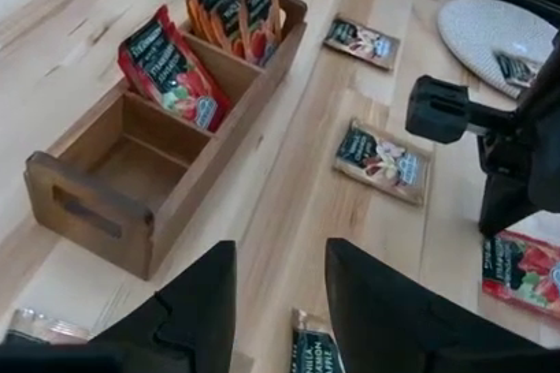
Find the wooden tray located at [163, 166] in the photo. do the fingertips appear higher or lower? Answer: Lower.
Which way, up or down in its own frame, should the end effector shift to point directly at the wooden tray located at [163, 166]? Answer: Down.
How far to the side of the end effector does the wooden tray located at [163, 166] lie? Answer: Left 2.6 inches.
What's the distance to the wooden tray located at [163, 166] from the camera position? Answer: 11.9 inches.
